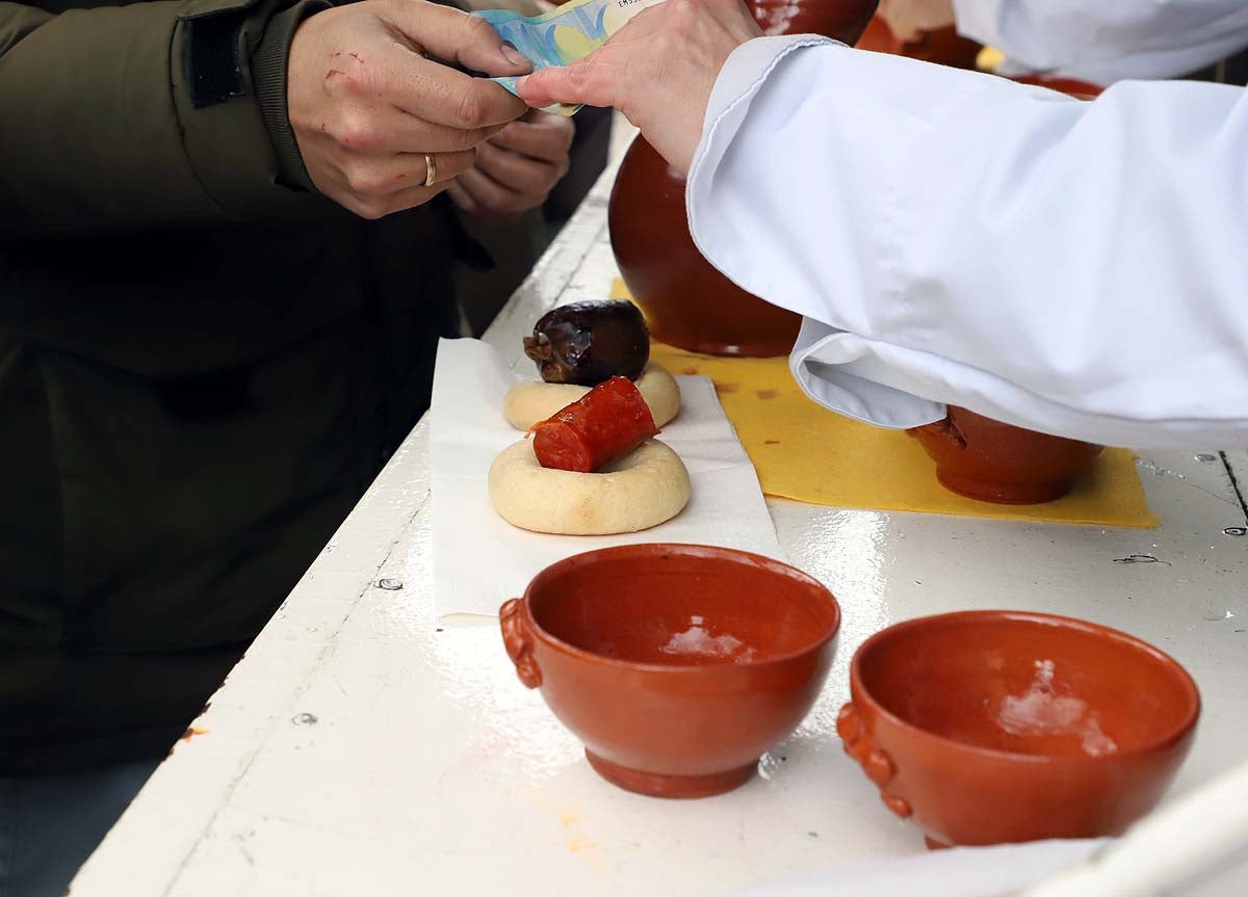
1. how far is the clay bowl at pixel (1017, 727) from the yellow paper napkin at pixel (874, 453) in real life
32.6 cm
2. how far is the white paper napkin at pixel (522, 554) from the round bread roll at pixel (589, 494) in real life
4.7 cm
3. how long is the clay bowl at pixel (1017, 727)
13.1 cm
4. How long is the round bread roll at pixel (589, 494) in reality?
9.8 cm
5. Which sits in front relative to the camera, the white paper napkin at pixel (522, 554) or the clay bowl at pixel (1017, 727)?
The clay bowl
